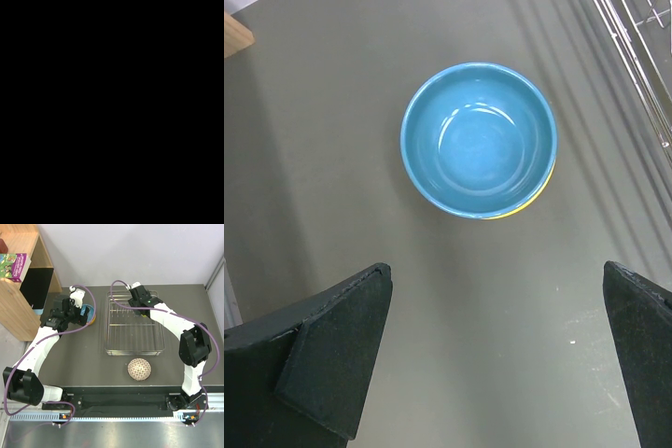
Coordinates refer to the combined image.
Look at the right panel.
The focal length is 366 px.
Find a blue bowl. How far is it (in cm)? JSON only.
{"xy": [479, 139], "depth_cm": 31.1}
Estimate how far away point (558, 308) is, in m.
0.33
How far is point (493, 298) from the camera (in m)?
0.34
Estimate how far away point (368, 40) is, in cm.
38.5
